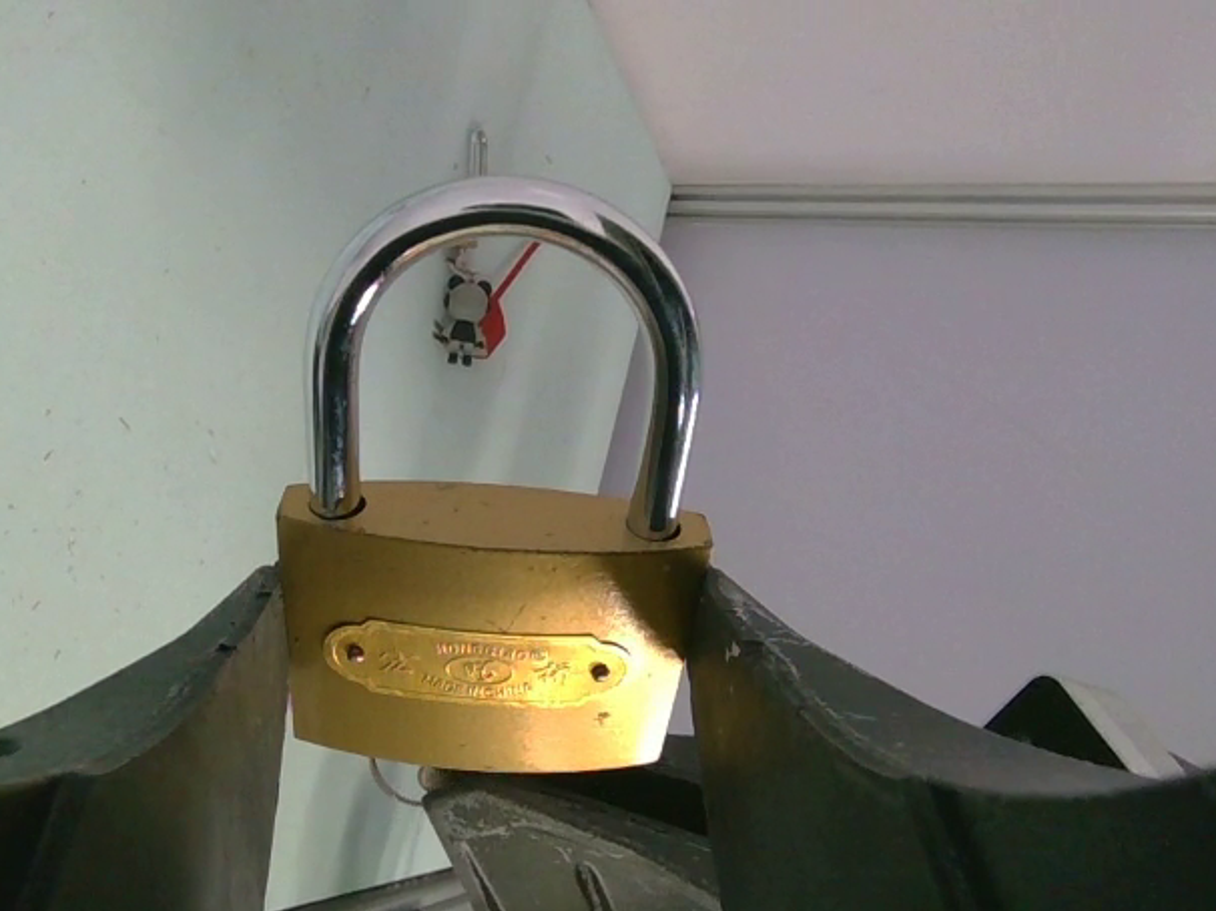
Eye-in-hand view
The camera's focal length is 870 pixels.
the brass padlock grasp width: 5 centimeters.
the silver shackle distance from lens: 11 centimeters.
